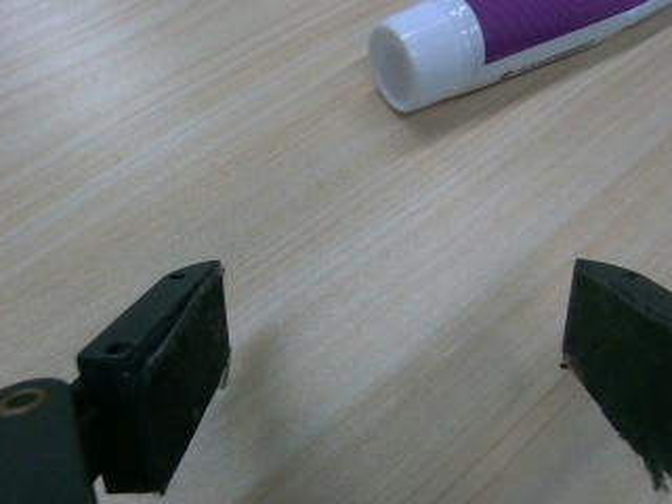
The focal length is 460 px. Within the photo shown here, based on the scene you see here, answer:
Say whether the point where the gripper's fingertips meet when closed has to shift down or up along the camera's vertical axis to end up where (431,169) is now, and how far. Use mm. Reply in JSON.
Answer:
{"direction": "up", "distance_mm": 33}

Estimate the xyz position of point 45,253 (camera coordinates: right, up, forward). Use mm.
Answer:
(-81, 0, 131)

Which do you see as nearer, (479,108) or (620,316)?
(620,316)

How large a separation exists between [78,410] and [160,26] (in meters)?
0.151

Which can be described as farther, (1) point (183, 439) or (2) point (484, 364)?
(2) point (484, 364)

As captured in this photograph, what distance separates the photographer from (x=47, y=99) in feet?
0.510

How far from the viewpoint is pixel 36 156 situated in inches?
5.72

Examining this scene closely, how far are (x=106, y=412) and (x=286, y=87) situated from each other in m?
0.121

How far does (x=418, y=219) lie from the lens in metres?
0.131

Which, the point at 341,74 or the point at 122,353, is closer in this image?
the point at 122,353

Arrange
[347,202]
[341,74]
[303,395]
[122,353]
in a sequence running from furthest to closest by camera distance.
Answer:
1. [341,74]
2. [347,202]
3. [303,395]
4. [122,353]

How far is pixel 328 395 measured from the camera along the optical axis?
11.1cm

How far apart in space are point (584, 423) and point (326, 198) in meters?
0.089

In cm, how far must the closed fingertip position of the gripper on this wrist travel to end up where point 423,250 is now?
1.8

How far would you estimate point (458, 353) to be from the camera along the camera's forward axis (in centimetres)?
11.4

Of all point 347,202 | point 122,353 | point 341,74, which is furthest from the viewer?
point 341,74

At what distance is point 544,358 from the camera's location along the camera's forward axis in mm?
112

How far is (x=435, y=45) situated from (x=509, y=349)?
0.085 meters

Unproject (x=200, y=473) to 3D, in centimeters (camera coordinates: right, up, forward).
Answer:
(-3.1, -5.0, 10.5)

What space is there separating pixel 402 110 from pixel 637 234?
7.8 centimetres

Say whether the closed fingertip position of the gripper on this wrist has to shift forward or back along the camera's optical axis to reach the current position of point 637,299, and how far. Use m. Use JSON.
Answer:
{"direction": "back", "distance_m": 0.042}

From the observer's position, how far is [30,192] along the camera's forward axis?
140 mm

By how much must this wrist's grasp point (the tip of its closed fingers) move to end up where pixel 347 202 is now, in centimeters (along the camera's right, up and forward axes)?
(-1.2, 2.2, 2.2)

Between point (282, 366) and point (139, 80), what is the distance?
0.111 meters

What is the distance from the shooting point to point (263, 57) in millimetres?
161

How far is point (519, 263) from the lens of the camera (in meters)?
0.124

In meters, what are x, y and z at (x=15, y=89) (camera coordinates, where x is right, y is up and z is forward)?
(-0.107, 0.055, 0.158)
